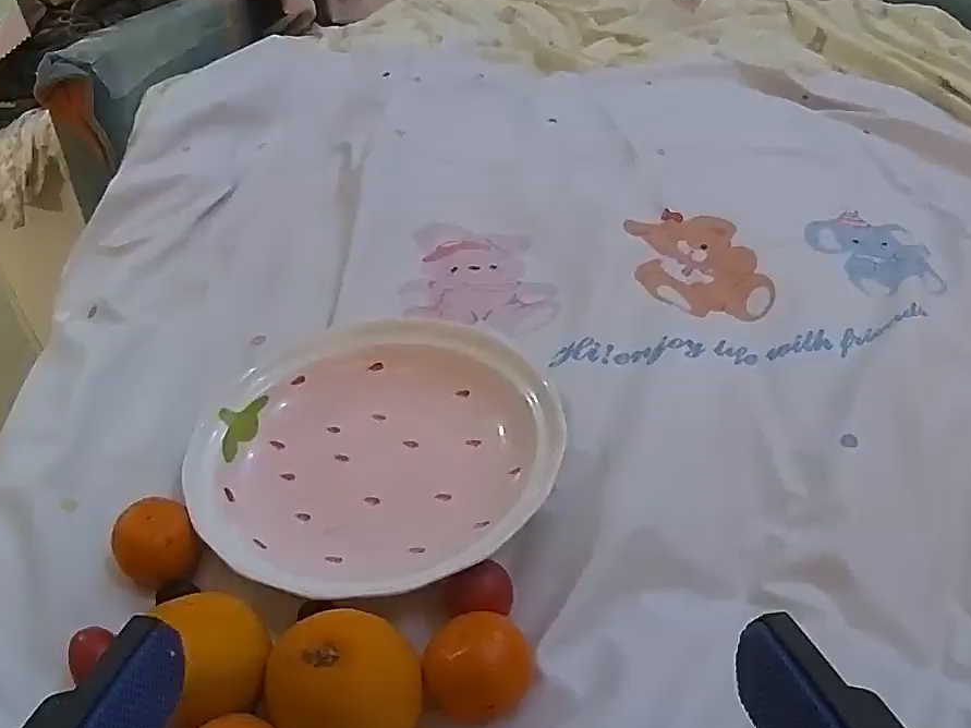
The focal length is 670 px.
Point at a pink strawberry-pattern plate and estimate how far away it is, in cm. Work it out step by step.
Position in the image: (543, 425)
Opposite edges: (202, 537), (548, 382)
Apparent span = sqrt((548 - 202)**2 + (537 - 382)**2) = 379 px
Physical span ~ 19.7 cm
Distance = focal length * physical span / apparent span = 670 * 19.7 / 379 = 34.8 cm
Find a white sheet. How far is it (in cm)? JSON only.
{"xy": [760, 577], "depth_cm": 28.1}
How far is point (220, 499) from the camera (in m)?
0.328
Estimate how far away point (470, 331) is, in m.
0.399
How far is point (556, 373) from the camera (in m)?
0.389
